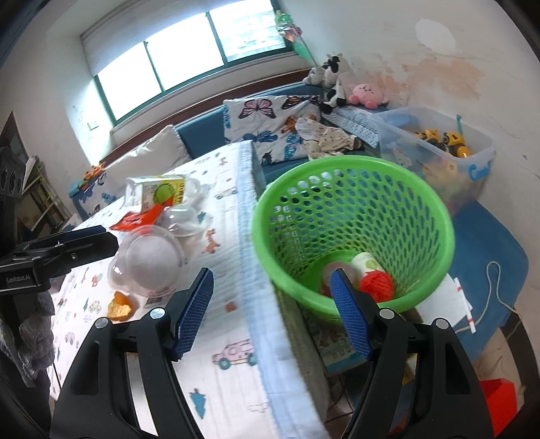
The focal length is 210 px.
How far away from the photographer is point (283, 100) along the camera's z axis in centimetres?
111.4

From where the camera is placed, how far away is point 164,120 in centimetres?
137.4

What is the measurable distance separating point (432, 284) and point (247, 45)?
2.288 meters

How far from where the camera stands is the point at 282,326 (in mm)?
174

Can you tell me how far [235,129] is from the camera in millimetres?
1145

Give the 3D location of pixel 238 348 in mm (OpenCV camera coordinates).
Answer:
(-32, 124, 168)

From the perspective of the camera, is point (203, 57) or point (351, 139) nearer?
point (351, 139)

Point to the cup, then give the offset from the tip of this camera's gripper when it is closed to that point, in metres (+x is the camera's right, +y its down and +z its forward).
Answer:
(149, 263), offset (-0.167, 0.026, 0.112)

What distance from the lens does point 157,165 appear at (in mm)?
1124

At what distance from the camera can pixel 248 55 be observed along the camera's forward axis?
1597mm

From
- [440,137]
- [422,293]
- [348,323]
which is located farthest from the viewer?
[440,137]

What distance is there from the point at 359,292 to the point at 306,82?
143.5cm

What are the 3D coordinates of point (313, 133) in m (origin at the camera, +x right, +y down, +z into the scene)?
(0.221, -0.452, 1.041)

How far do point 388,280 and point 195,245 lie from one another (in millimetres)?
310

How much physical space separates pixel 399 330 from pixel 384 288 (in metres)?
0.256

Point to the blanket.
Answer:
[233,338]

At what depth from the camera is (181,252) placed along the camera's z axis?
0.267 metres

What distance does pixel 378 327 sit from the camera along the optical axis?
2.68 inches

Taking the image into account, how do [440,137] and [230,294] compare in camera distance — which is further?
[440,137]
